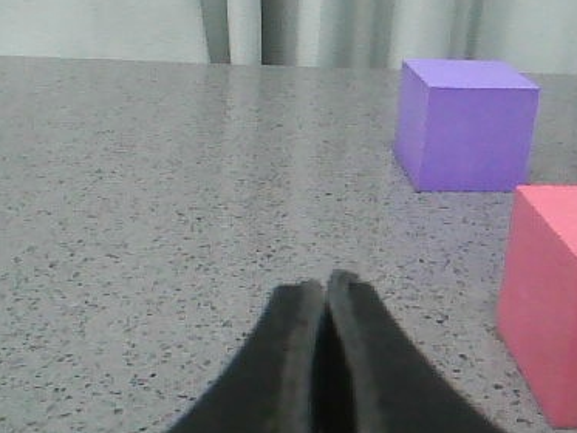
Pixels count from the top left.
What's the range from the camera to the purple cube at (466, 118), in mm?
400 millimeters.
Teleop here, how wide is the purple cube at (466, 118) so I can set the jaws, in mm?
Around 77 millimeters, I'd say.
